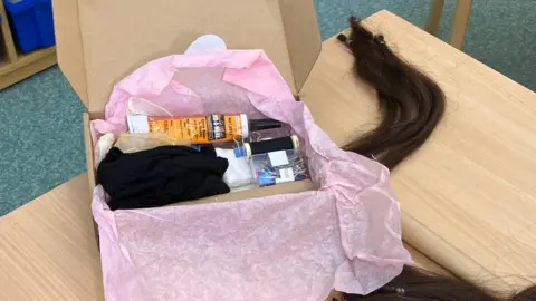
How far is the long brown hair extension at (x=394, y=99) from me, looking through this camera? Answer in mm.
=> 1323 millimetres
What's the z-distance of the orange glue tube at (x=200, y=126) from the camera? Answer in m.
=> 1.198 metres
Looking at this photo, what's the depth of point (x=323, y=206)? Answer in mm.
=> 1098 millimetres
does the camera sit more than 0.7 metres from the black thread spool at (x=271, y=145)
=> yes
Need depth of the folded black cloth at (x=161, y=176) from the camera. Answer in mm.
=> 1111 millimetres
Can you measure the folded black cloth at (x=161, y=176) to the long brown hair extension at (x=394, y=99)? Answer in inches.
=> 14.9 inches
